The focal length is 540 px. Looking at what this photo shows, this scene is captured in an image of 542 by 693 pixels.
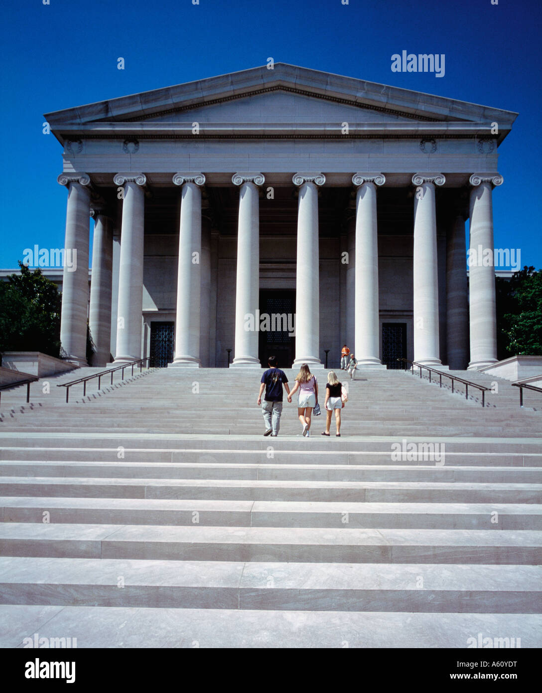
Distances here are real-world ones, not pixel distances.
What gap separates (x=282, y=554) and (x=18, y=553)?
3190 millimetres

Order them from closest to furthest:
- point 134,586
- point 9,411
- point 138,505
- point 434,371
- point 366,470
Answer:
point 134,586, point 138,505, point 366,470, point 9,411, point 434,371

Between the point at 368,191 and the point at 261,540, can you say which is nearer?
the point at 261,540

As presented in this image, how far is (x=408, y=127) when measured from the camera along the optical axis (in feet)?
90.8

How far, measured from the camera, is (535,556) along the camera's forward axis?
641cm

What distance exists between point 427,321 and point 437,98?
11455 millimetres

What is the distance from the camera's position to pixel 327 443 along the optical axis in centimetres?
1067

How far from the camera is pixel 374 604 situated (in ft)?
17.8

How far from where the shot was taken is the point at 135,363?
2458cm

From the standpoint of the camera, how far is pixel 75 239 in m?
27.8

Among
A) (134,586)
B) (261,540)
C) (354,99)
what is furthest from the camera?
(354,99)

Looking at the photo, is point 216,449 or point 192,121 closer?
point 216,449

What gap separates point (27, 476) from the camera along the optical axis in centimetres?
922

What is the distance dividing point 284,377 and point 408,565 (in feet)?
21.5

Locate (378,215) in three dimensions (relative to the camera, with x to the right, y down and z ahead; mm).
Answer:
(6889, -8424, 34531)

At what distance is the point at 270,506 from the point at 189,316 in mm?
20452

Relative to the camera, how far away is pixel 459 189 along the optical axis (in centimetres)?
3031

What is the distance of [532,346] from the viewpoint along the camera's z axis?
28.9 m

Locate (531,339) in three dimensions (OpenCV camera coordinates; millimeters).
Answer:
(14131, -391, 29156)

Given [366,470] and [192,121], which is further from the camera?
[192,121]

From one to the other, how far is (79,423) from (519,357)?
17722 mm

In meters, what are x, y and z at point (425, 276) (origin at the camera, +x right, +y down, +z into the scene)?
(7.86, -3.56, 27.36)

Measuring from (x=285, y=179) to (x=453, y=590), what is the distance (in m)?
25.8
